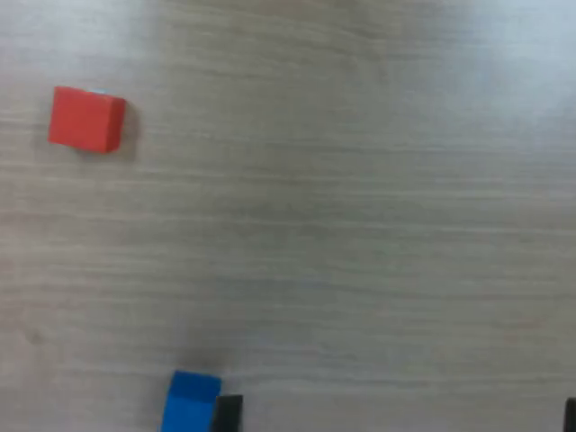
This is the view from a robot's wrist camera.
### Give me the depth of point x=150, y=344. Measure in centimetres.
29.3 cm

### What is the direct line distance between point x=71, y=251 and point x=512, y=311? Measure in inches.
9.3 in

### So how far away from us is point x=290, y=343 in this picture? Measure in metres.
0.297 m

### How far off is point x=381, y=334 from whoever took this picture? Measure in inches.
11.8 in

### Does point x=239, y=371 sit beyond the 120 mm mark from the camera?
yes

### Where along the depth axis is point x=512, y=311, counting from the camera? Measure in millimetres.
301 mm

